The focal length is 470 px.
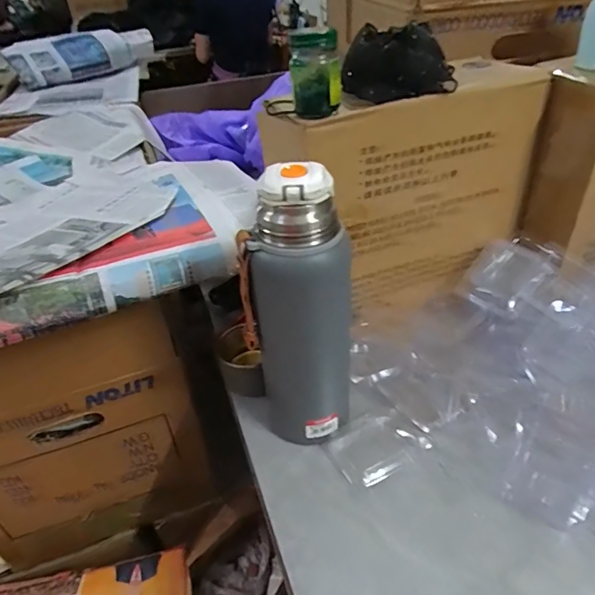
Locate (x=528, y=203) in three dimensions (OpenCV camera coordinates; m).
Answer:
(0.282, -0.115, 0.578)

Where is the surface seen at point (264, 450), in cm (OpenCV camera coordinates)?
(-3.2, 14.8, 45.9)

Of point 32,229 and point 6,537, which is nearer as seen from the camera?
point 32,229

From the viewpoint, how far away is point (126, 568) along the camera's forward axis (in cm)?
64.5

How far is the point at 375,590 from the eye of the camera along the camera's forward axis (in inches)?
14.21

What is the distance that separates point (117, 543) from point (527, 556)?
62.8cm

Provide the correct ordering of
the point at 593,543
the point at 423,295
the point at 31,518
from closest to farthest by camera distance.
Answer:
the point at 593,543 < the point at 423,295 < the point at 31,518

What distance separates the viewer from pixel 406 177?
484 millimetres

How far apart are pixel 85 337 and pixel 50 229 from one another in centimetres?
12.3

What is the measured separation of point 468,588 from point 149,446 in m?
0.454

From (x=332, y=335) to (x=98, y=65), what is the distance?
44.75 inches

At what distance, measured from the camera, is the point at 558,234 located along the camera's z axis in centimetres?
54.8

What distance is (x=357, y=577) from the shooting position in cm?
37.0

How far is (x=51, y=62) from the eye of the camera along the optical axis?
3.653 feet

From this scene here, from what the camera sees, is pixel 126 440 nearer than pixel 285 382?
No

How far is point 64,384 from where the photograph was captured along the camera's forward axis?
548mm

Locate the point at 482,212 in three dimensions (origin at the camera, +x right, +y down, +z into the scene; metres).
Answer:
(0.217, -0.100, 0.555)

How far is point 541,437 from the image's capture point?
440 mm

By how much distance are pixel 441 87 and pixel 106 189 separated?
411 millimetres

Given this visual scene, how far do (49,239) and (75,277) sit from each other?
0.092m

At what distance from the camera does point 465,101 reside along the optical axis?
1.510 feet

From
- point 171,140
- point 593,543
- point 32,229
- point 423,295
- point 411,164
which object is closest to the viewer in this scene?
point 593,543

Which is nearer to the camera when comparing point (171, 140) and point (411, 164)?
point (411, 164)
